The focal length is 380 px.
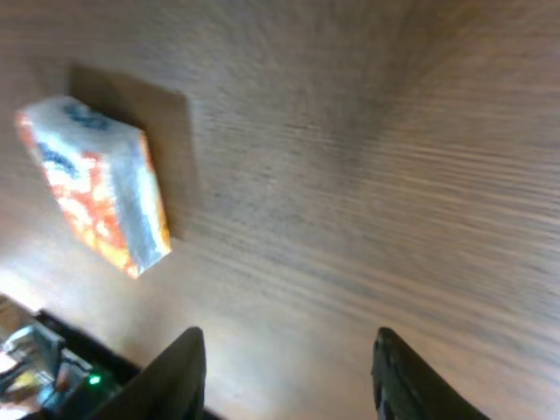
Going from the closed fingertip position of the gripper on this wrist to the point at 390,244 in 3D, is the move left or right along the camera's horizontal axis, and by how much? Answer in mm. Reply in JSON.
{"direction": "right", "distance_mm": 34}

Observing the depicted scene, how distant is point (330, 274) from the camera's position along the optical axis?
148 millimetres

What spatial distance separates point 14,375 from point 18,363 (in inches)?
2.89

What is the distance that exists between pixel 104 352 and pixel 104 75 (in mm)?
505

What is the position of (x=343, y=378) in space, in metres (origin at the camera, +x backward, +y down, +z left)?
(-0.200, 0.089, -0.034)

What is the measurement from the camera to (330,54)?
92mm

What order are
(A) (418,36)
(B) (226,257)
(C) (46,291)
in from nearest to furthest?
(A) (418,36), (B) (226,257), (C) (46,291)

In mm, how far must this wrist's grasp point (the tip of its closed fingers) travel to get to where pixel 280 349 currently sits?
133

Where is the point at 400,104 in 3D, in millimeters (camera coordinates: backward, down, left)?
(-90, -25, -29)

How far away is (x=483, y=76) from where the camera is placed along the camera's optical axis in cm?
7.7

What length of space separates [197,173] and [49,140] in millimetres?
57

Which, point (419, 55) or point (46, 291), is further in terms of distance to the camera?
point (46, 291)

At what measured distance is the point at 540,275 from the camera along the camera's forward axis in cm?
9.9

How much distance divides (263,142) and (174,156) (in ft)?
0.159

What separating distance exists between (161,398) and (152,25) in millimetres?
105

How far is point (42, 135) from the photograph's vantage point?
14.7 cm

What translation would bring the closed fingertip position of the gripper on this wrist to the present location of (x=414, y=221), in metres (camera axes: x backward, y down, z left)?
(-0.015, -0.031, -0.038)

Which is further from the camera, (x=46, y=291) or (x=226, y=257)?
(x=46, y=291)

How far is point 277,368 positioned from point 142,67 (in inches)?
7.49

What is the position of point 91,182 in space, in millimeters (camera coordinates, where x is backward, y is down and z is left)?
(-146, -11, 73)

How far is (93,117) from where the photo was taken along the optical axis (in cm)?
15.2

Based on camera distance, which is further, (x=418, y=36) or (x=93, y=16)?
(x=93, y=16)

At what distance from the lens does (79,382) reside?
1.705 feet

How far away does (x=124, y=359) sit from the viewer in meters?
0.518

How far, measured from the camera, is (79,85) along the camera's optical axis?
15.8 cm

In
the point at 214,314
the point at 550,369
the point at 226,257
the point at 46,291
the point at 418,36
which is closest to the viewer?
the point at 418,36

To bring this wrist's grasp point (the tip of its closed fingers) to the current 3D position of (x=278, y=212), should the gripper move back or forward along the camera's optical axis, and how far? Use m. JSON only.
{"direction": "forward", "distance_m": 0.047}
